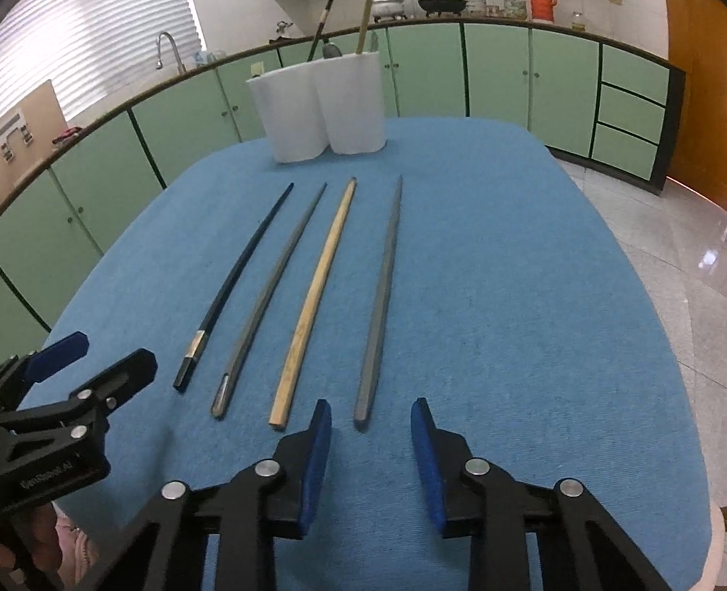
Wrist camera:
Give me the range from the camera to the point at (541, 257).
Around 18.8 centimeters.
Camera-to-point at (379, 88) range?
Looks like 30.3 centimeters.
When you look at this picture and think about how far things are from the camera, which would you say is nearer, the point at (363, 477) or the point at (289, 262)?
The nearer one is the point at (363, 477).
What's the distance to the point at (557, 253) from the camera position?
Approximately 18.8 centimeters.
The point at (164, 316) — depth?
Depth: 21.1 centimeters.
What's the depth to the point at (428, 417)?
That's 10.2 centimeters.
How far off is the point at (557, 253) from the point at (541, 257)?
About 1.5 centimeters apart.
